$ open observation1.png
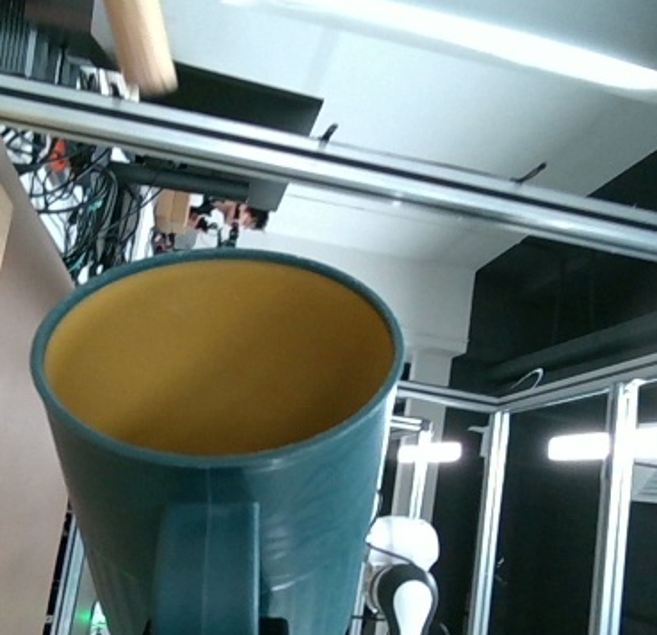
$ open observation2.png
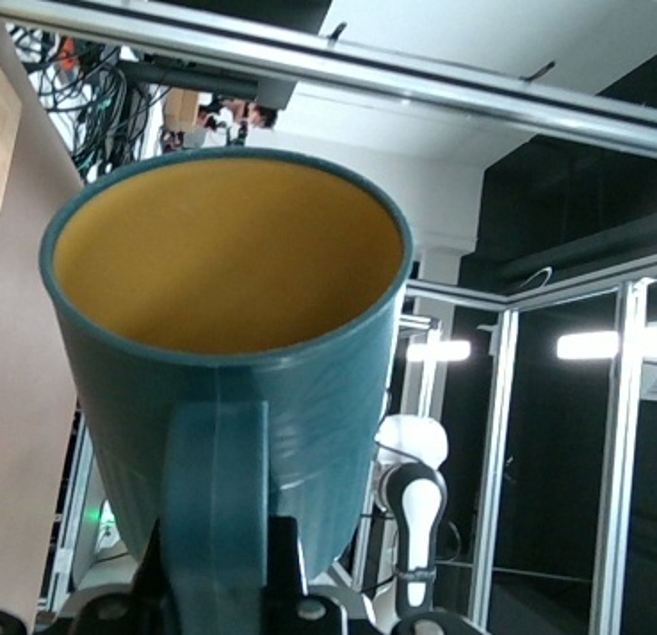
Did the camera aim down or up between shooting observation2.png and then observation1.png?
Up

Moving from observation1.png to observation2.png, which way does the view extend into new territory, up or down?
Down

